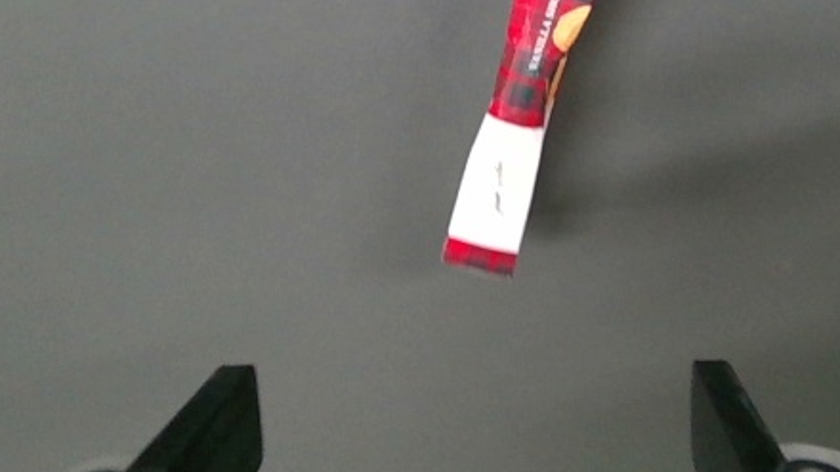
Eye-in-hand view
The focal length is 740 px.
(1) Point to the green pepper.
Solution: I don't see the green pepper anywhere in the frame.
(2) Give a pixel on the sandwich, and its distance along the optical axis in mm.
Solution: There isn't a sandwich in this view.
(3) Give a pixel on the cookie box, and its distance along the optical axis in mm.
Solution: 535,77, 375 millimetres
